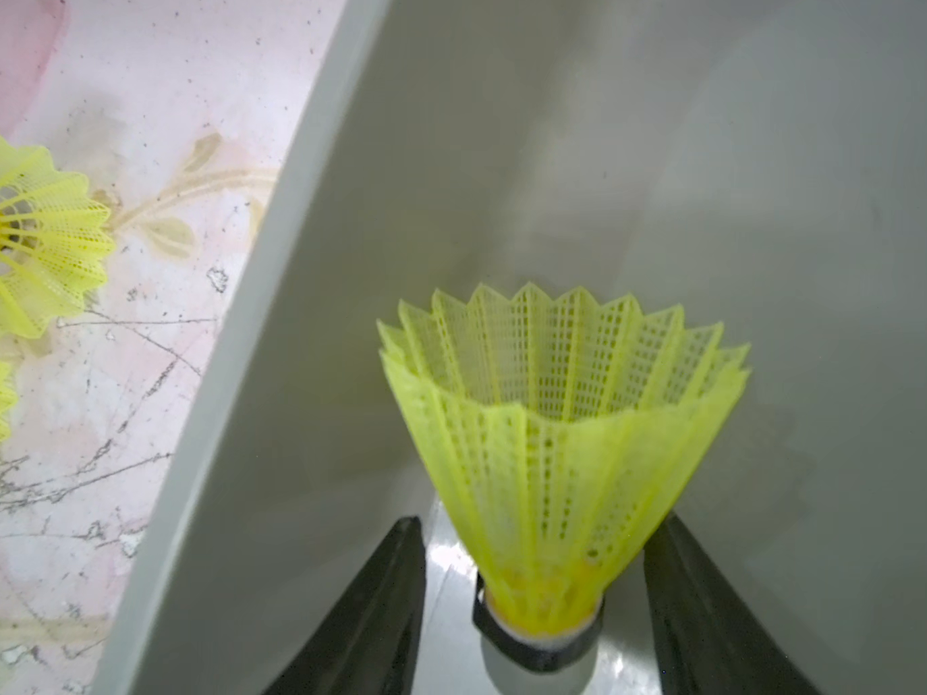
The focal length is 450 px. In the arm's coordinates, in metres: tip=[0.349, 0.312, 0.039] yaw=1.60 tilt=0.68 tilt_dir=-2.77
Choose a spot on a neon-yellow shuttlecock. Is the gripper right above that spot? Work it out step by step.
Neon-yellow shuttlecock: pixel (554, 447)
Going straight down, the gripper lands at: (533, 540)
Gap right in the picture ≈ 0.012 m
Gap up in the picture ≈ 0.023 m
Picture right, in the arm's axes = (cos(yaw), sin(yaw)) = (cos(1.60), sin(1.60)) = (-0.029, 1.000)
Picture up, in the arm's axes = (-sin(yaw), cos(yaw)) = (-1.000, -0.029)
Move = gap right * picture right + gap up * picture up = 0.012 * (-0.029, 1.000) + 0.023 * (-1.000, -0.029) = (-0.023, 0.011) m
New position = tip + move = (0.349, 0.312) + (-0.023, 0.011) = (0.326, 0.323) m
Length of the move = sqrt((-0.023)^2 + 0.011^2) = 0.025 m
Lined up (within 0.02 m)? 0.025 >= 0.02, so no
